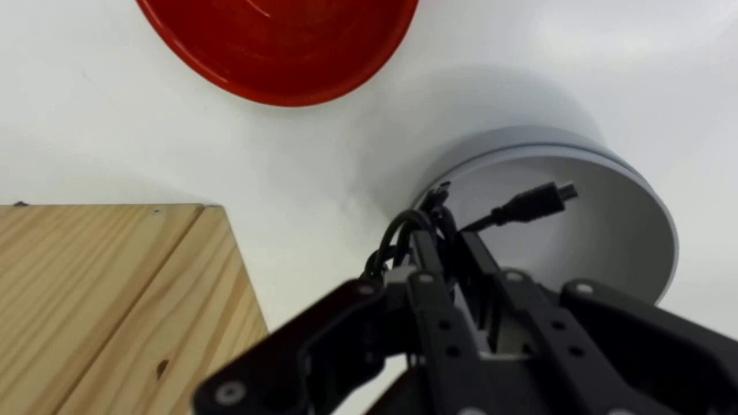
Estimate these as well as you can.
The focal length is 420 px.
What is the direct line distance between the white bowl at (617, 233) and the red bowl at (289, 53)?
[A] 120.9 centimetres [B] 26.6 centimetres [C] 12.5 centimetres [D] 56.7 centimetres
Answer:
[B] 26.6 centimetres
